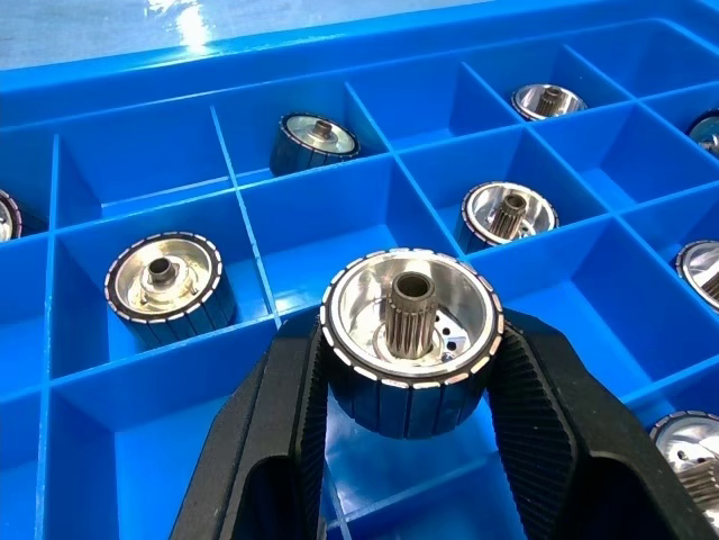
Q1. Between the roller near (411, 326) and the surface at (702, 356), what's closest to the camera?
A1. The roller near (411, 326).

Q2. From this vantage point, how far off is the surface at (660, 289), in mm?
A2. 133 mm.

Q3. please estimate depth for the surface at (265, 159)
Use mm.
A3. 182 mm.

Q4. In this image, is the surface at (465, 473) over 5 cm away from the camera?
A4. Yes.

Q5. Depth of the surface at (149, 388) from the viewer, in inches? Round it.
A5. 5 in.

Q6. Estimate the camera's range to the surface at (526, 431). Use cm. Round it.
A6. 7 cm.

